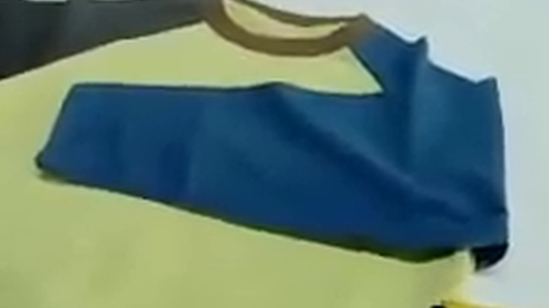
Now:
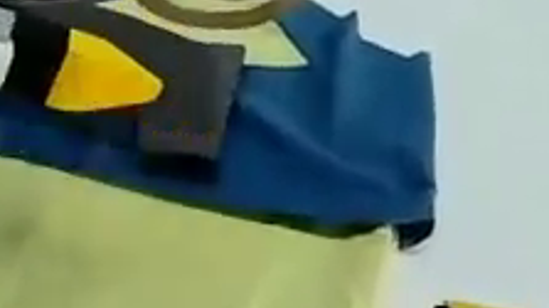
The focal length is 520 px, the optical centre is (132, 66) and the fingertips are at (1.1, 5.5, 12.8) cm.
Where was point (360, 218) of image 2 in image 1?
[439, 242]
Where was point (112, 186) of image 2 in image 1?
[196, 213]
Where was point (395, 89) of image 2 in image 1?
[466, 115]
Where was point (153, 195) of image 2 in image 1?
[238, 223]
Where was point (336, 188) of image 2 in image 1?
[415, 213]
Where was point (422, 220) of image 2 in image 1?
[497, 243]
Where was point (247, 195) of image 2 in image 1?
[330, 222]
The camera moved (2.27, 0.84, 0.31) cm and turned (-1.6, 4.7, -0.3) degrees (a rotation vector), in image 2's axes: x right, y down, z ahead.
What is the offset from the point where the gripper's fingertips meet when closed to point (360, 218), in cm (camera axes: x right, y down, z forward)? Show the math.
Match in image 1: (439, 242)
Lens distortion: too large to triangulate
Depth by eye: about 22.3 cm
Right of the camera: about 10.8 cm
Down from the camera: about 7.2 cm
Offset = (right, down, depth) - fingertips = (10.8, 7.2, 22.3) - (1.1, 5.5, 12.8) = (9.7, 1.7, 9.5) cm
Is that point where the fingertips would close? no
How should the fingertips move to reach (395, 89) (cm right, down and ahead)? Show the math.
Match in image 1: (466, 115)
Lens distortion: too large to triangulate
Depth by eye: about 28.6 cm
Right of the camera: about 15.8 cm
Down from the camera: about 1.4 cm
Offset = (right, down, depth) - fingertips = (15.8, 1.4, 28.6) - (1.1, 5.5, 12.8) = (14.7, -4.1, 15.8) cm
Is that point where the fingertips would close? no
